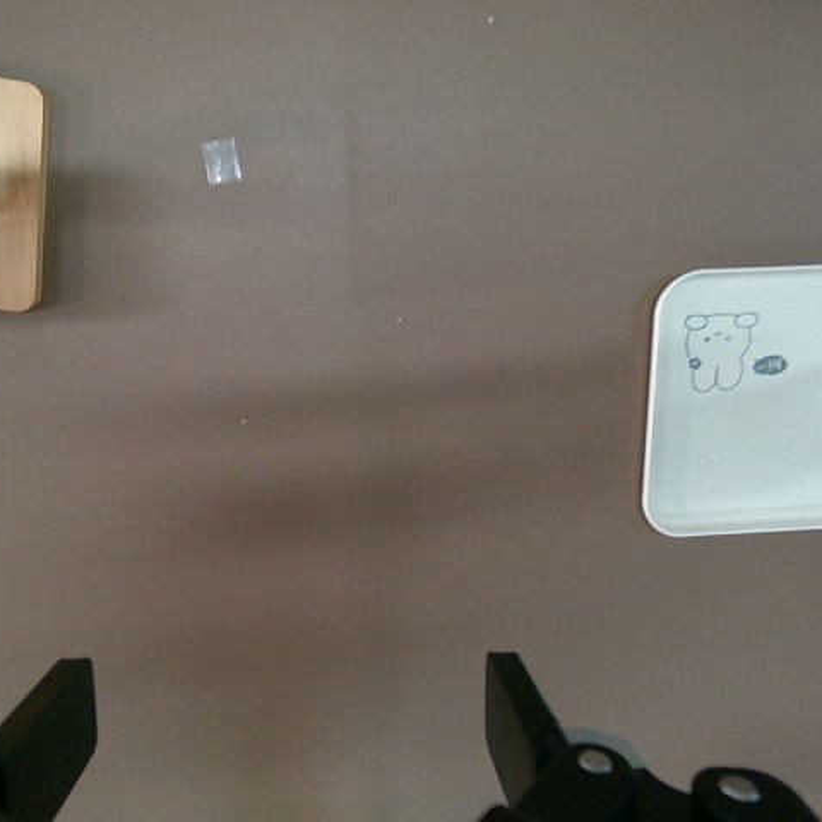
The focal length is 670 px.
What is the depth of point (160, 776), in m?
0.595
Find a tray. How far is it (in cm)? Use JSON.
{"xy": [762, 418], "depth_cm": 54.1}
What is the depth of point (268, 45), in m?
0.467
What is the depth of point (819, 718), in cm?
60.8
